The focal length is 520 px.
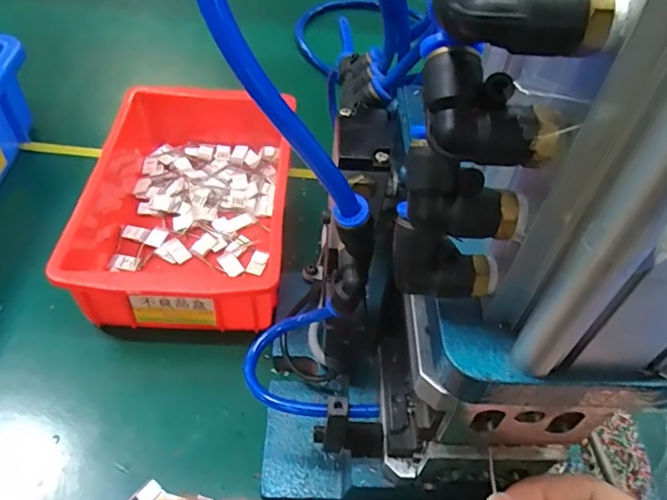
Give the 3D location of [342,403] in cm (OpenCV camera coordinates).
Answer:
(0.4, 7.0, 23.7)

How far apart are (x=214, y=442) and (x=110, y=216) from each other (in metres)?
0.18

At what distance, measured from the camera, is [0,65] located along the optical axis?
401 mm

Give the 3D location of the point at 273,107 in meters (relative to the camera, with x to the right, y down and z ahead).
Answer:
(-0.020, -0.047, 0.172)

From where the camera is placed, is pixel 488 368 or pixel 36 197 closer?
pixel 488 368

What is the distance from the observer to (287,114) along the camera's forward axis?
176 millimetres

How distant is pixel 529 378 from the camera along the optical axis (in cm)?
14.6

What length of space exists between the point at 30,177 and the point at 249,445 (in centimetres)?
30.1

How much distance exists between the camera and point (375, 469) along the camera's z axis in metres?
0.27

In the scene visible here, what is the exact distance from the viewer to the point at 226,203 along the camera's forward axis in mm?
409

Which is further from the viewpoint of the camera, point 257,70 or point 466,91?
point 257,70

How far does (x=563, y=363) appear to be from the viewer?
0.472 ft

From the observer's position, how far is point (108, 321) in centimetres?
33.7

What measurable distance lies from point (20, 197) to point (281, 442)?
30.4 cm

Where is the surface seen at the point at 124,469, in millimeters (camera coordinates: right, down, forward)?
(-115, 120, 287)

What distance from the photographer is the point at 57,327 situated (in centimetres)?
33.9

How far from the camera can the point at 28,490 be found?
0.900ft

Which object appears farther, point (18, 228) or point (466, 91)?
point (18, 228)

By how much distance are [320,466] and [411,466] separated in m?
0.05

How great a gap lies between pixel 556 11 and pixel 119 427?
304 millimetres

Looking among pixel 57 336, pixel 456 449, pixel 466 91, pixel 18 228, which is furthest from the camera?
pixel 18 228

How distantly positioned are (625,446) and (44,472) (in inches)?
12.62

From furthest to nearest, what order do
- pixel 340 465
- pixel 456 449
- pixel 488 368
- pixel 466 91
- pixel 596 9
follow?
pixel 340 465 → pixel 456 449 → pixel 488 368 → pixel 466 91 → pixel 596 9
